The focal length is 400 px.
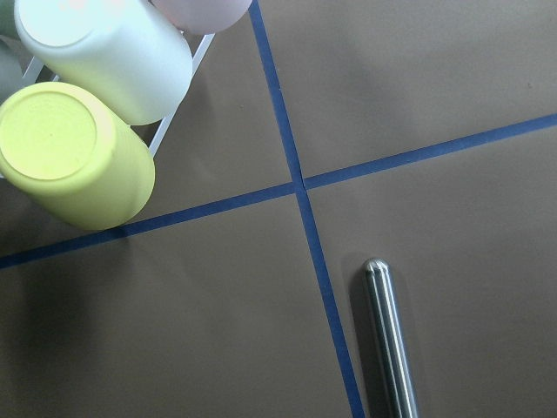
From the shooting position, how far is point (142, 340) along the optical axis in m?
0.343

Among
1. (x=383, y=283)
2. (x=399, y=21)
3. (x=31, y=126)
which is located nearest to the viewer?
(x=31, y=126)

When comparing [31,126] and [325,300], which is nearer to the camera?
[31,126]

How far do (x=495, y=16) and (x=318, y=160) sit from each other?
0.625 ft

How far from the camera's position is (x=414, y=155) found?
1.105 feet

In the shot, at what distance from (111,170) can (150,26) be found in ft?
0.272

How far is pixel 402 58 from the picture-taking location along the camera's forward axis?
0.340 m

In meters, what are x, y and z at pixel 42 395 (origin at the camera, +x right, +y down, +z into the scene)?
(-0.203, 0.158, 0.345)

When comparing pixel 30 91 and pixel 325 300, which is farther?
pixel 325 300

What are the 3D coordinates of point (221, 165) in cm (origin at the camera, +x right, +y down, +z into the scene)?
(-4.9, -3.9, 34.5)

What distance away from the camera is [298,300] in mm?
337

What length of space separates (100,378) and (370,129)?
31.1 centimetres

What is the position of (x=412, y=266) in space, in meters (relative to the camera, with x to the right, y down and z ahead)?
(0.110, 0.046, 0.334)

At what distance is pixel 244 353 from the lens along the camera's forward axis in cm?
33.8

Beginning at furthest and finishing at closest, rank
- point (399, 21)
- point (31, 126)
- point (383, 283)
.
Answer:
point (399, 21) → point (383, 283) → point (31, 126)

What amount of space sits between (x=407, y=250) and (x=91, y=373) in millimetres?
286

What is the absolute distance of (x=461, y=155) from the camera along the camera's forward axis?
335 millimetres

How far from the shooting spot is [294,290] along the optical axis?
0.338 m

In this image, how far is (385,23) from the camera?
1.123 feet

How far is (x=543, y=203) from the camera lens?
330 millimetres

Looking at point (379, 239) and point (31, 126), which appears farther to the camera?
point (379, 239)

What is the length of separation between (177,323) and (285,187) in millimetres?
146

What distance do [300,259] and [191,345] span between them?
117 millimetres
